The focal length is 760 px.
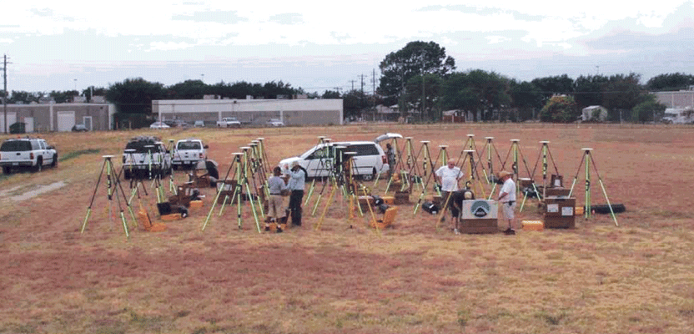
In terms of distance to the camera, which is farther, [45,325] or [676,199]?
[676,199]

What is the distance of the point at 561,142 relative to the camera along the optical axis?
53.2m

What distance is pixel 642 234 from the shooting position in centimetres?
1609

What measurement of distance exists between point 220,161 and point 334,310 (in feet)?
98.4

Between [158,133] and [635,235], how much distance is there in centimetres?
5790

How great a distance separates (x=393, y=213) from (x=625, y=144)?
125 feet

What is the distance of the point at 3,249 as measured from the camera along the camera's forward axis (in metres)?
14.9

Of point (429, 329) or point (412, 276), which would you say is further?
point (412, 276)

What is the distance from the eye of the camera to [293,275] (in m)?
12.2

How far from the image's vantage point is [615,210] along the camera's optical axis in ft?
62.5

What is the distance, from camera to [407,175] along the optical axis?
2375 cm

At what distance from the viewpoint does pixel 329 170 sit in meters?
20.8

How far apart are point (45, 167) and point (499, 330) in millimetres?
33405

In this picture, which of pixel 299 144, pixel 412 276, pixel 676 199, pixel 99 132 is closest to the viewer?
pixel 412 276

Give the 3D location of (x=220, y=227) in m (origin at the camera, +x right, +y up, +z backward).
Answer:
(-2.87, -1.37, -17.20)

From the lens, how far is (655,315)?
32.1 feet

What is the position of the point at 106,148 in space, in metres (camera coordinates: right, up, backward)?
(-17.06, 1.33, -53.66)

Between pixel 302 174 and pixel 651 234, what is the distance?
7.64m

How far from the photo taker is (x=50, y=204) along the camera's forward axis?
22203mm

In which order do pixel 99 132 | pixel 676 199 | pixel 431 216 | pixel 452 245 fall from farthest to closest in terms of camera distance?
pixel 99 132 → pixel 676 199 → pixel 431 216 → pixel 452 245

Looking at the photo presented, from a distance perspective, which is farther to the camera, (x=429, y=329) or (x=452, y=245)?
(x=452, y=245)

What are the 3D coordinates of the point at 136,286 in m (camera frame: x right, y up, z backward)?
(-3.23, -1.83, -11.59)

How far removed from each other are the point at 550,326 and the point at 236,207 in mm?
12518
